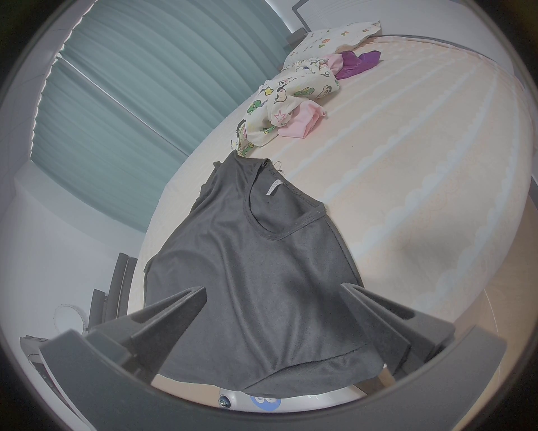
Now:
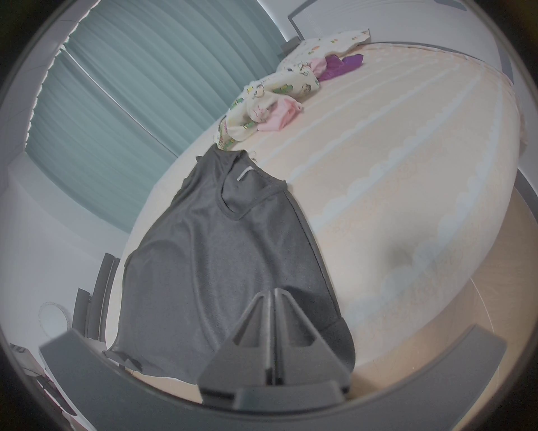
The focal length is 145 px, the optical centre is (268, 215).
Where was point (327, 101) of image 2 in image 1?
[352, 106]
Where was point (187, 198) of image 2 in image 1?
[209, 207]
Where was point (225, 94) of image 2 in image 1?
[232, 90]
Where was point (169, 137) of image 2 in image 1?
[177, 136]
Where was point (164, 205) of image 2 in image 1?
[183, 212]
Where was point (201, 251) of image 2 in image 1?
[237, 269]
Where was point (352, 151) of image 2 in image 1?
[387, 174]
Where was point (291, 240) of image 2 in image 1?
[335, 268]
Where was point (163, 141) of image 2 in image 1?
[171, 140]
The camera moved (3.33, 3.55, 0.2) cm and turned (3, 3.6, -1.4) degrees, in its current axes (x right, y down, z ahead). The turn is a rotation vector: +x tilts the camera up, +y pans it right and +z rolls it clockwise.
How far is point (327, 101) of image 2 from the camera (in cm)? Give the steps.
In image 1: (352, 106)
Lens distortion: too large to triangulate
Depth by eye: about 23.7 cm
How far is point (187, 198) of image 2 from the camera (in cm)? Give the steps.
In image 1: (209, 207)
Lens distortion: too large to triangulate
Depth by eye: about 32.0 cm
